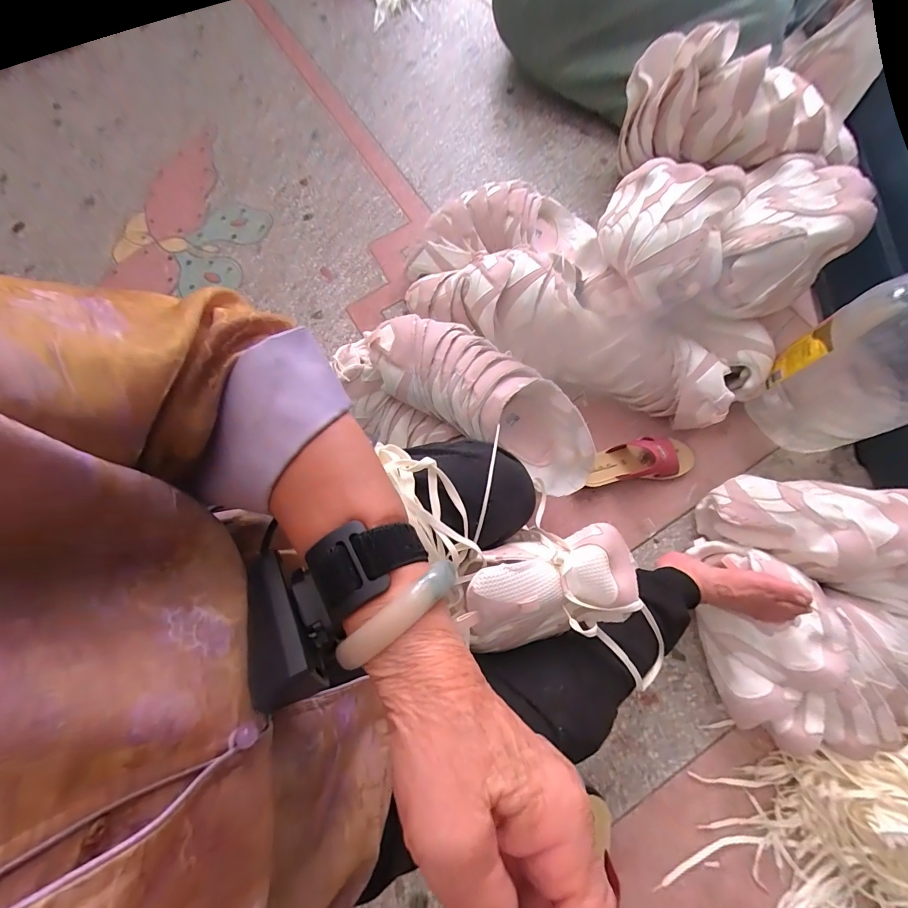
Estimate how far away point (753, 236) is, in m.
0.611
